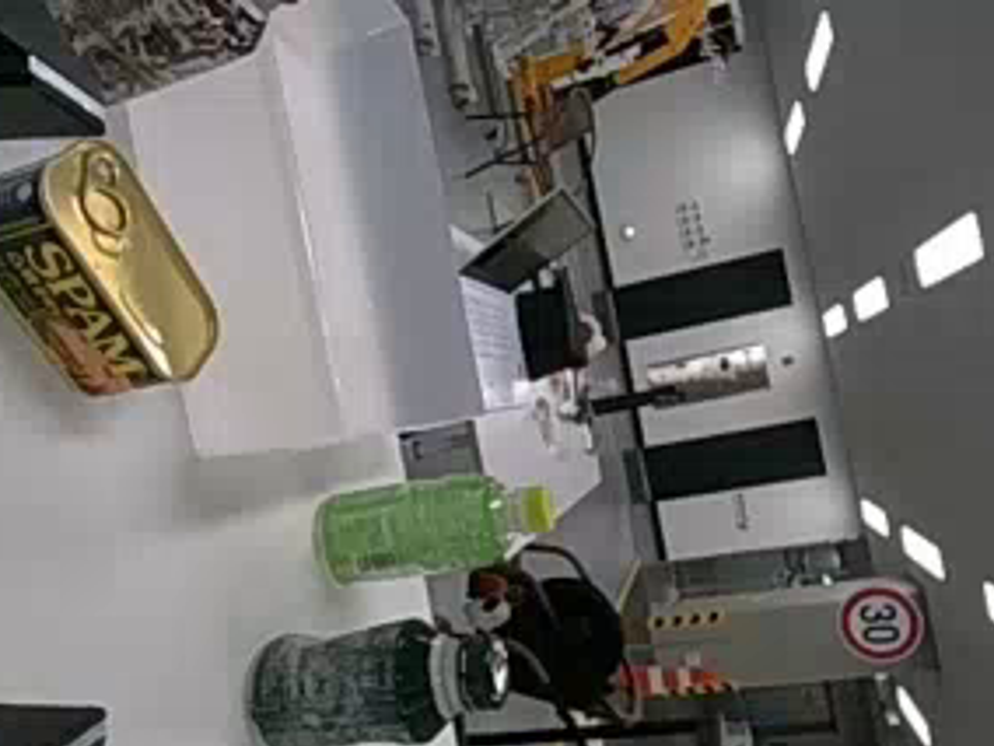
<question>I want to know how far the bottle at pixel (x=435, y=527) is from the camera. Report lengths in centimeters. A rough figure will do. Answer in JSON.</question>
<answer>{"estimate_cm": 49}</answer>
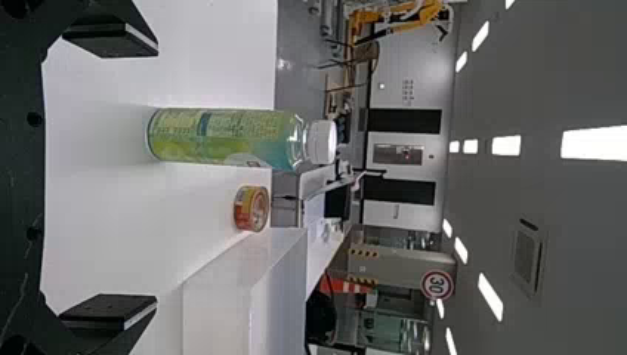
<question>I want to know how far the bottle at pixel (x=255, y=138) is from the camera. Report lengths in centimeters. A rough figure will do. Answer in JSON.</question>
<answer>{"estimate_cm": 29}</answer>
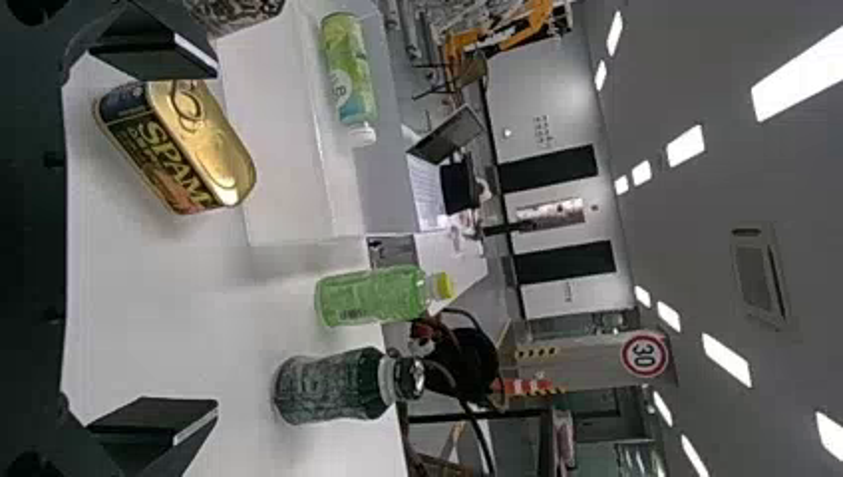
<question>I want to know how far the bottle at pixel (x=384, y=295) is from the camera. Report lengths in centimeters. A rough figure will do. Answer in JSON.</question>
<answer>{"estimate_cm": 48}</answer>
